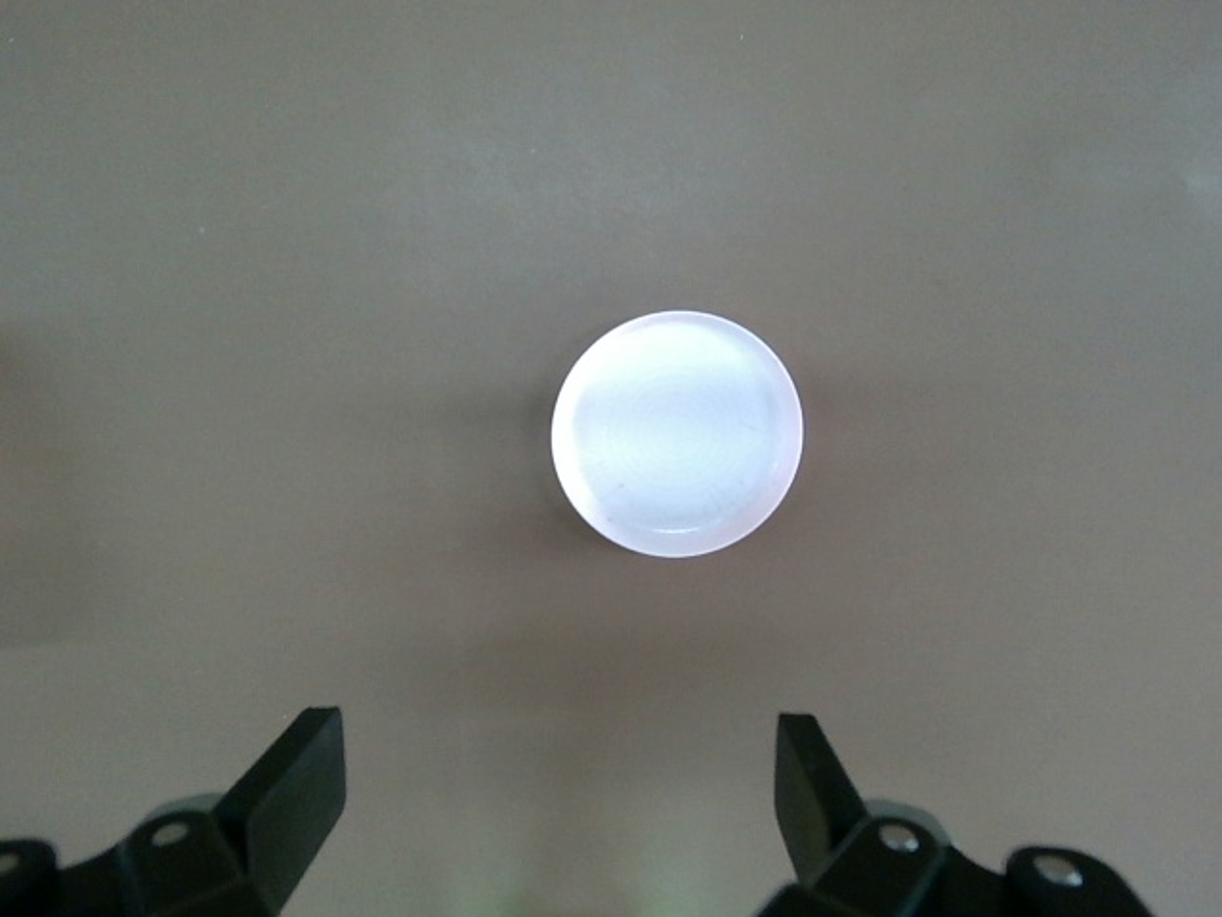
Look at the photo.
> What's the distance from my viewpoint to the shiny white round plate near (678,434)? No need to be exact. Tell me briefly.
The range from the camera to the shiny white round plate near (678,434) is 0.56 meters.
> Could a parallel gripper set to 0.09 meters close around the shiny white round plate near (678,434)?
no
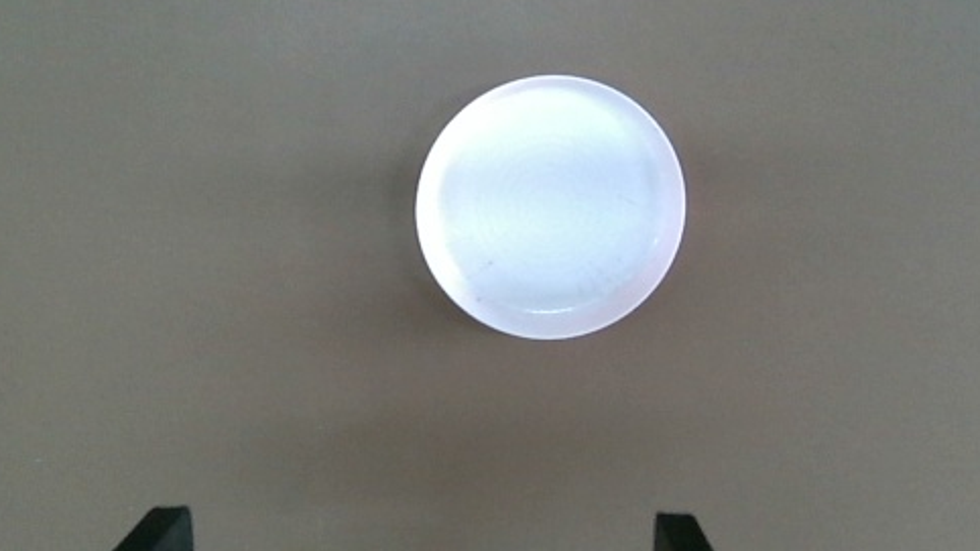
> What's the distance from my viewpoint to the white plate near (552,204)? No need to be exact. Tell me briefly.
The range from the camera to the white plate near (552,204) is 0.56 meters.
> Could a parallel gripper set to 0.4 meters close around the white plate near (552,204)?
yes
